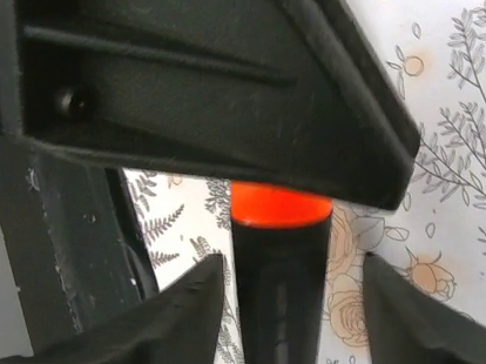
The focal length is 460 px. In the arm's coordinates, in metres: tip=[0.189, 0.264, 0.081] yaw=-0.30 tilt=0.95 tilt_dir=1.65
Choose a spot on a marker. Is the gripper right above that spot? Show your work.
Marker: pixel (279, 224)
Where the gripper would land: (293, 265)
Offset right in the picture: about 0.012 m (measured parallel to the ground, though from here the point appears left of the landing spot)
Offset up in the picture: about 0.015 m
Picture right, in the arm's axes = (cos(yaw), sin(yaw)) = (cos(-0.30), sin(-0.30)) = (0.955, -0.296)
Picture up, in the arm's axes = (-sin(yaw), cos(yaw)) = (0.296, 0.955)
Move = offset right * picture right + offset up * picture up = 0.012 * (0.955, -0.296) + 0.015 * (0.296, 0.955) = (0.016, 0.011) m
Goal = tip + move = (0.189, 0.264) + (0.016, 0.011) = (0.205, 0.275) m
Distance to move = sqrt(0.016^2 + 0.011^2) = 0.019 m
Lined up (within 0.02 m)? 0.019 < 0.02, so yes
